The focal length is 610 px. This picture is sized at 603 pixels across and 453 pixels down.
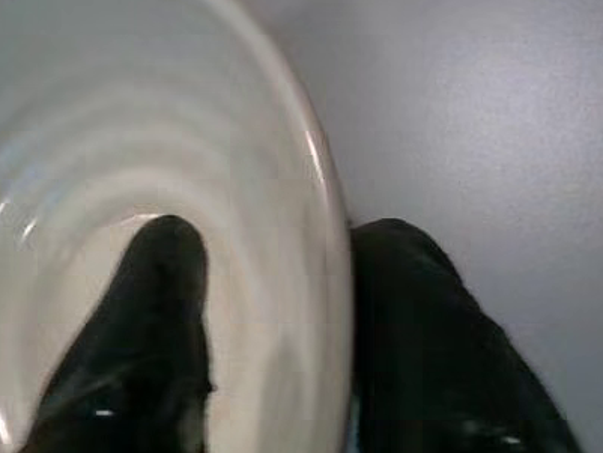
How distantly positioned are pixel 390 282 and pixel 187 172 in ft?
0.252

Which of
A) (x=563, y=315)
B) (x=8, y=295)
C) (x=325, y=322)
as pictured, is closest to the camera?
(x=325, y=322)

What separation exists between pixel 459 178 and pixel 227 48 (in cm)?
5.6

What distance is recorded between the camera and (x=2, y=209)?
15.3 cm

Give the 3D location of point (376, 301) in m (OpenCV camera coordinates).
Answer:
(0.009, 0.009, 0.075)

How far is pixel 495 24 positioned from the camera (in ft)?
0.432

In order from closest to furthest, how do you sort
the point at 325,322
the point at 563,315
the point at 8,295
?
the point at 325,322
the point at 563,315
the point at 8,295

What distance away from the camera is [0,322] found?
0.156m

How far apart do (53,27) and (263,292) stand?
74 millimetres

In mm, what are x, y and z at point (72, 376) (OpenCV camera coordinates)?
(-25, 17, 65)

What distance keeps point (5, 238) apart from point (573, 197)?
0.134 metres

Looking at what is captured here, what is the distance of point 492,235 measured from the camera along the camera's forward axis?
0.125 meters

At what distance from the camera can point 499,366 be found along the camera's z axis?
0.224ft

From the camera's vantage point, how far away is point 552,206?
0.122 m

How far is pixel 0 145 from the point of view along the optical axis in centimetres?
14.6

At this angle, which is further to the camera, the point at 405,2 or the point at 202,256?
the point at 405,2

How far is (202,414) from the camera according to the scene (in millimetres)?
74

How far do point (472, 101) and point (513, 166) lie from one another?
0.053 ft

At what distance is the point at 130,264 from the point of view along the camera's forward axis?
0.265 feet

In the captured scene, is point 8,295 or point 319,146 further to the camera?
point 8,295

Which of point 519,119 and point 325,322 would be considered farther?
point 519,119

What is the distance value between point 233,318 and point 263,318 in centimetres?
1.0

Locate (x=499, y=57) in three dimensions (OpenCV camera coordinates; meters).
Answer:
(0.041, -0.035, 0.130)
